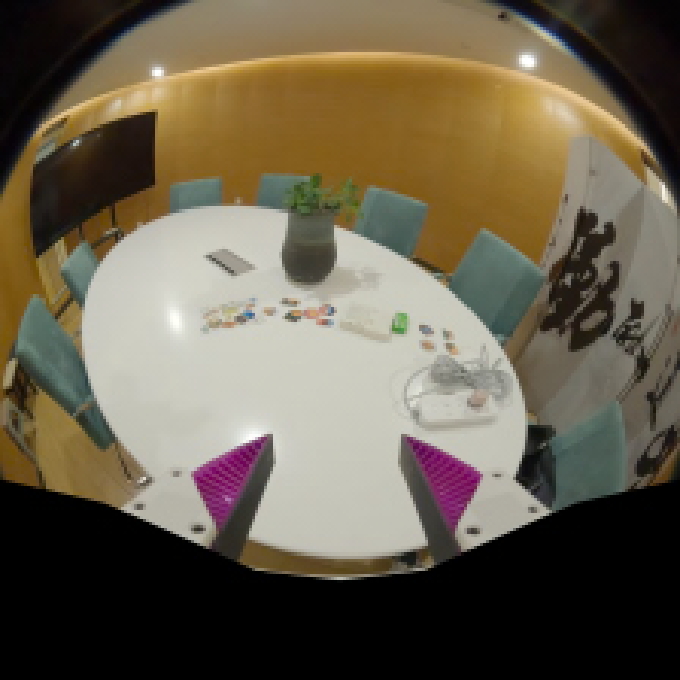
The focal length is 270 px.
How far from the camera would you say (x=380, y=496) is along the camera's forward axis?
453 millimetres

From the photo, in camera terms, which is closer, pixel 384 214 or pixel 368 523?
pixel 368 523

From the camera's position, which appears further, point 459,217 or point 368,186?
point 368,186

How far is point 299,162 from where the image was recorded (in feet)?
9.386

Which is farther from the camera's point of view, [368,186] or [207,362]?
[368,186]

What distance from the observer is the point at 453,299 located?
103.9cm

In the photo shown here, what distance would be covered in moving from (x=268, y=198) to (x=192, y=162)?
1.984 metres

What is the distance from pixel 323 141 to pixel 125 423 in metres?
3.426

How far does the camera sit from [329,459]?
503mm

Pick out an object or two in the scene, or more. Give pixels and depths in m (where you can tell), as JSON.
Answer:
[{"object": "dark screen", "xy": [92, 168]}, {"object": "orange wall", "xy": [365, 122], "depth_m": 2.279}, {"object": "dark vase", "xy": [311, 244], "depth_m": 0.841}, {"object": "large white oval table", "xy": [183, 350], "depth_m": 0.663}]

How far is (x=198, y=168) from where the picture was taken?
8.745 feet

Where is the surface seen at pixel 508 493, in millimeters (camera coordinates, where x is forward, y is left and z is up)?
(76, -67, -62)

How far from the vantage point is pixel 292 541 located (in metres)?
0.366

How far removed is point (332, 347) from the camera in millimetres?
746

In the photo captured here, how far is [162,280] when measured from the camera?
0.912 meters

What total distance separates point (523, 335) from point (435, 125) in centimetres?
226.6

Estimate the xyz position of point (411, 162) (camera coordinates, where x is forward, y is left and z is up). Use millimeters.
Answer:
(2353, -774, 1927)

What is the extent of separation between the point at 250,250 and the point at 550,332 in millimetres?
1638
